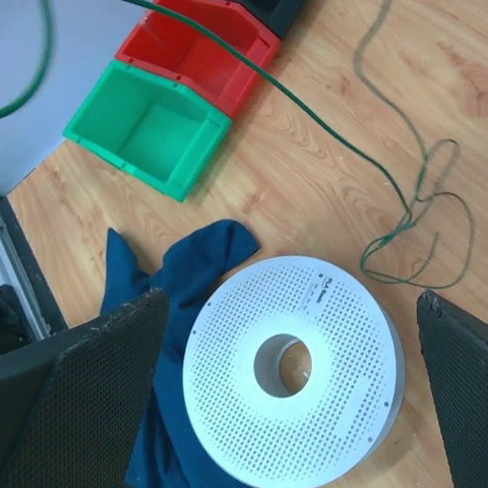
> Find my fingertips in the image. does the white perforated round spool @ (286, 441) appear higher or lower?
In the image, the white perforated round spool @ (286, 441) appears lower than the fingertips.
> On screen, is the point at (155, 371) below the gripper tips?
Yes.
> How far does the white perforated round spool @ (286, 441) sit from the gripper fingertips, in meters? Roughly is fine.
It's 0.26 meters.
